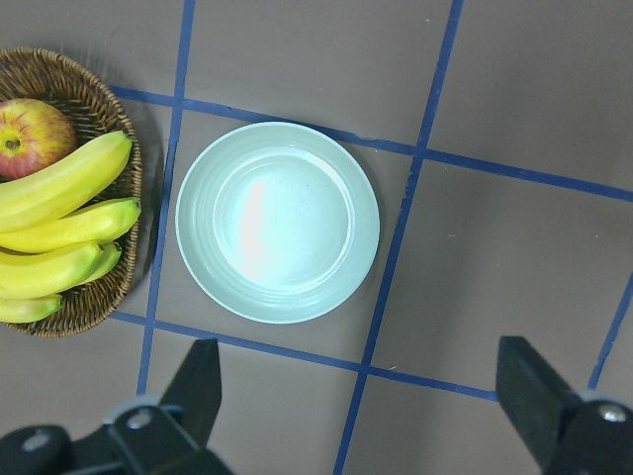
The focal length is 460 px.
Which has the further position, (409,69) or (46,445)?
(409,69)

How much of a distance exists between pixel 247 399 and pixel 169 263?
6.85 inches

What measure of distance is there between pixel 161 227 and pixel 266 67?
192mm

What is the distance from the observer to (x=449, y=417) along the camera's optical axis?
0.505 m

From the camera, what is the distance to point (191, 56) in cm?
43.8

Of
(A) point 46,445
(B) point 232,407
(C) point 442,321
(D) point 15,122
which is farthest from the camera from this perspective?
(B) point 232,407

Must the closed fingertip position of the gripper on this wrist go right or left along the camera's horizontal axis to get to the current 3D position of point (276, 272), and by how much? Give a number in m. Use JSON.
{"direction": "left", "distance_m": 0.060}

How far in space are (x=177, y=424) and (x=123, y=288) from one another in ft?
1.263

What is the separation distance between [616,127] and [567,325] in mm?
199

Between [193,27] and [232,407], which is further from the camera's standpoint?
[232,407]

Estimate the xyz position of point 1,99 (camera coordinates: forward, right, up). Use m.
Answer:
(0.440, -0.309, 0.131)

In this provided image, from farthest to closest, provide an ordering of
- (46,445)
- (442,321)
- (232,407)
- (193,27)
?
(232,407)
(442,321)
(193,27)
(46,445)

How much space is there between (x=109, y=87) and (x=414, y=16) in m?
0.298

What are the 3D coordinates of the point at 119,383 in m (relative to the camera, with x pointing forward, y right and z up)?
(0.522, -0.232, -0.167)

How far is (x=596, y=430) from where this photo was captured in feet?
0.303

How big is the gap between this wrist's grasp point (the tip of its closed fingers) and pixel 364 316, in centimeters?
33.0

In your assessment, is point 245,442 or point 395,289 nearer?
point 395,289

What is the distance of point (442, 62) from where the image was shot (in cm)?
42.6

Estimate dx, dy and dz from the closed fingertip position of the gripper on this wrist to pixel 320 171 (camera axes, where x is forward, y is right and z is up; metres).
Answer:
(0.287, -0.015, 0.101)

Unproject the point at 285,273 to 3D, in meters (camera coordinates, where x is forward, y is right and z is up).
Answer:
(0.471, -0.040, -0.038)

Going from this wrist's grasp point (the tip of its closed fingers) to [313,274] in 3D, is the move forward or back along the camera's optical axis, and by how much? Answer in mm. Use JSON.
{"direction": "forward", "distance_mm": 310}

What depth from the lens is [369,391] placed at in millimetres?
504

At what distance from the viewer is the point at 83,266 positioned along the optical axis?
408 mm

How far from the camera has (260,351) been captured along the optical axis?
1.645ft

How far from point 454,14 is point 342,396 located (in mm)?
399

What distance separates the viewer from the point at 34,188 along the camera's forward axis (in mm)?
388

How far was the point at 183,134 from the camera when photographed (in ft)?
1.490
